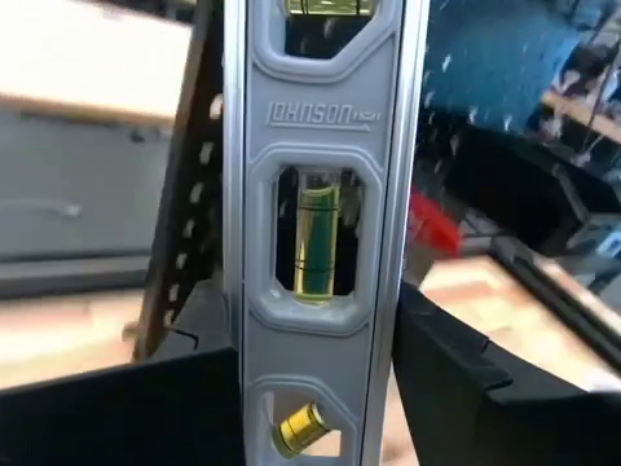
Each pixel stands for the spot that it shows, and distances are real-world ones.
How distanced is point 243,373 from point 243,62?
0.06 m

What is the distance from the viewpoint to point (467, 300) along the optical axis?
60.6 centimetres

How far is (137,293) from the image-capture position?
0.41 metres

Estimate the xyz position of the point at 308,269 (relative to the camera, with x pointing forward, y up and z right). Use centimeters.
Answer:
(9.9, -0.9, 0.0)

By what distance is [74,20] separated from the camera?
1082 mm

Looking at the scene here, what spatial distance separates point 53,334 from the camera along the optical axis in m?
0.34

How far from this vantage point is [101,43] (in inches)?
40.22

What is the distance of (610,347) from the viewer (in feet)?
2.00

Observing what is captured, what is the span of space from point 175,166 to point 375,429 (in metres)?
0.17

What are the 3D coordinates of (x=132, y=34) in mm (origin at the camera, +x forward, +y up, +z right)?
(1168, 553, -495)

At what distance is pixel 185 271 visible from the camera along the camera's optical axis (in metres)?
0.24

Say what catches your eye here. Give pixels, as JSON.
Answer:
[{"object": "grey level", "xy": [316, 194]}]

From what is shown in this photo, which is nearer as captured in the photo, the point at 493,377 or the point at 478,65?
the point at 493,377

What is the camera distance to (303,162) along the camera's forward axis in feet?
0.29

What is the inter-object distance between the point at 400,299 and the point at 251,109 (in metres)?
0.05

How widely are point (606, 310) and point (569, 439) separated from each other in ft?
2.78

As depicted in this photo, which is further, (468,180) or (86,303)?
(86,303)

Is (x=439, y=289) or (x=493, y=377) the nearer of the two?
(x=493, y=377)
